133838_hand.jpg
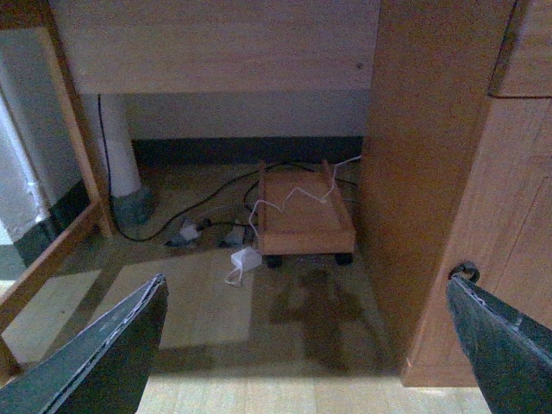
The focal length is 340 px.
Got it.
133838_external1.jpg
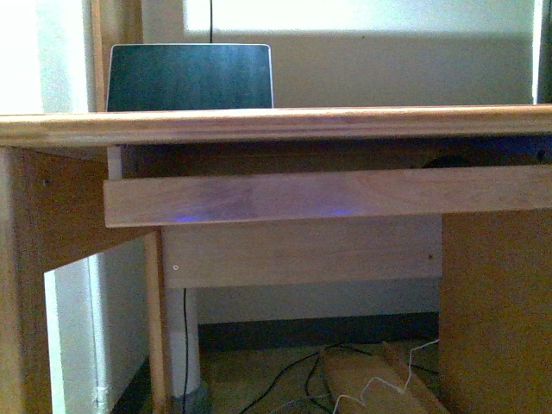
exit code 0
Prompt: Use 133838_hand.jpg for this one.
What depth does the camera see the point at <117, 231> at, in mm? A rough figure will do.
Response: 1050 millimetres.

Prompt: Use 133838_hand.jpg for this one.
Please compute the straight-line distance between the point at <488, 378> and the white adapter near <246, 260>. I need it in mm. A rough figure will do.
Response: roughly 840 millimetres

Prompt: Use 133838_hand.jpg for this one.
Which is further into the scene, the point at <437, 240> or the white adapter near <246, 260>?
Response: The white adapter near <246, 260>, it's more distant.

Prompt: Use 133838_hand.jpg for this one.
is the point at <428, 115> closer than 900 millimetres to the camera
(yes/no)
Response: Yes.

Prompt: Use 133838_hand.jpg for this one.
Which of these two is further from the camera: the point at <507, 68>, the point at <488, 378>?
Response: The point at <507, 68> is more distant.

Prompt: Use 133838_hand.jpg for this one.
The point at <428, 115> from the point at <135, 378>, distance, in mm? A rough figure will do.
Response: Roughly 533 millimetres.

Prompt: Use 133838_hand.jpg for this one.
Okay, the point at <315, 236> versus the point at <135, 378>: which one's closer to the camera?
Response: The nearer one is the point at <135, 378>.

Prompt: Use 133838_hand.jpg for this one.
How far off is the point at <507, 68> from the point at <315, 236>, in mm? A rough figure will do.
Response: It's about 589 millimetres.

